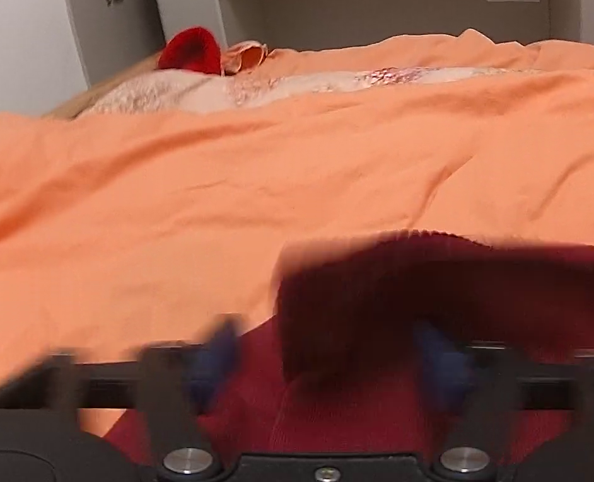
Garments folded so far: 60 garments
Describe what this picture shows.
A gripper is over a bed with an orange sheet, with dark red fabric in front of it and a pale patterned cloth and a bright red item farther back.
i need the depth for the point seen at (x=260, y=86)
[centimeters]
Approx. 80.6cm
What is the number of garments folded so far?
So far, 60 garments have been folded.
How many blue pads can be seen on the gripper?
Two blue pads
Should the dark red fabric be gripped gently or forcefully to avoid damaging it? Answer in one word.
Gently
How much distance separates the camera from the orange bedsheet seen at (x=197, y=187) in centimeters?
Approx. 39.6cm
